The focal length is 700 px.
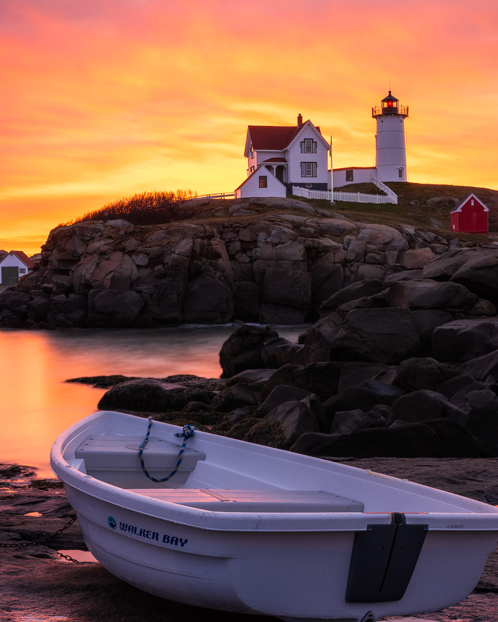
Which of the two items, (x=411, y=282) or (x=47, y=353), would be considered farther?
(x=47, y=353)

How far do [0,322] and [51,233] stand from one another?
23.7 ft

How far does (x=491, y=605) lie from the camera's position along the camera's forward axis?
189 inches

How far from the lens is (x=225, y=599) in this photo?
12.9ft

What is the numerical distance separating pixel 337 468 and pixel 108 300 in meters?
32.3

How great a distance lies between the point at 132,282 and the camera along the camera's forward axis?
3714 cm

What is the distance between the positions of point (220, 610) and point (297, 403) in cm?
629

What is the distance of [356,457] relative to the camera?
352 inches

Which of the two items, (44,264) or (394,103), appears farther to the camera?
(394,103)

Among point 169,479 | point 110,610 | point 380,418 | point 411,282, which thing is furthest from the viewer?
point 411,282

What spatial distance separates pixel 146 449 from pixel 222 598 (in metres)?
3.01

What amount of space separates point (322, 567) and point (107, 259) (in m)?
35.2

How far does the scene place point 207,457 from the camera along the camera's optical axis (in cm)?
679

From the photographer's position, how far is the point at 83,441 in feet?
23.1

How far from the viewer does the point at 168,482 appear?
665 centimetres

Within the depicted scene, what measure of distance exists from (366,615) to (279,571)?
23.6 inches

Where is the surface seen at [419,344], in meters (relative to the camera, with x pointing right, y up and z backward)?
(3.43, -0.67, -14.16)

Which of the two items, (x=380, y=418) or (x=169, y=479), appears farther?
(x=380, y=418)

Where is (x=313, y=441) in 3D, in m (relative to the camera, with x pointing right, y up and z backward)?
(0.83, -1.67, -8.98)

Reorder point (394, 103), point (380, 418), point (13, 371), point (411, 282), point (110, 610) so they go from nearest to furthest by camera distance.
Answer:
1. point (110, 610)
2. point (380, 418)
3. point (411, 282)
4. point (13, 371)
5. point (394, 103)

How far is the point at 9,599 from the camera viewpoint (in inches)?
186

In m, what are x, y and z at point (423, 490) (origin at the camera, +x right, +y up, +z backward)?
(1.20, -1.23, -4.81)

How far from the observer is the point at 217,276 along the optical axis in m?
37.3
